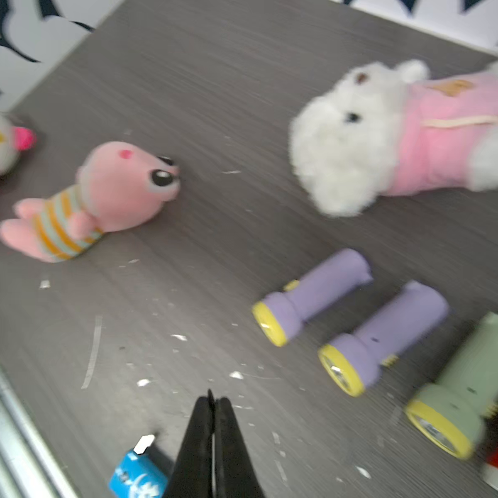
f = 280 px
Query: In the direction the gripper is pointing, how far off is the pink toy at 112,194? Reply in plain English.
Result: Moving straight along its axis, the tool tip reaches the level of the pink toy at 112,194 after 23.7 cm.
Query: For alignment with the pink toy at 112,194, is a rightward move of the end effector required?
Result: No
